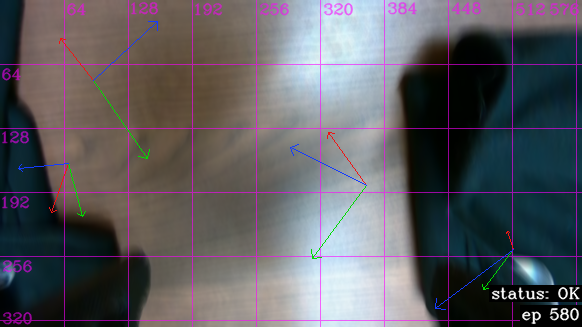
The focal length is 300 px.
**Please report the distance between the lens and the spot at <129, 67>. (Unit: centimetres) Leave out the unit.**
16.6

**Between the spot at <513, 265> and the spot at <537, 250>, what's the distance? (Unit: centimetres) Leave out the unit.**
2.2

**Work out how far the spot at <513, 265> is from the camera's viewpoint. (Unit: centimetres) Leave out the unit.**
22.1

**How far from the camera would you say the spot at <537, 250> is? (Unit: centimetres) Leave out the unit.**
22.1

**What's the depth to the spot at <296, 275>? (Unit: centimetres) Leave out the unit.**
22.3

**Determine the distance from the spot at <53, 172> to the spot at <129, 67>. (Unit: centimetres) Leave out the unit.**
8.5

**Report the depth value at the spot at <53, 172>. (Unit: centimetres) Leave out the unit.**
18.4

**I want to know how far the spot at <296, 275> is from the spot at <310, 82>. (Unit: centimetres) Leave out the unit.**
14.1

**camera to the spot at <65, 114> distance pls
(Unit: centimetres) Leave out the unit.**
17.3

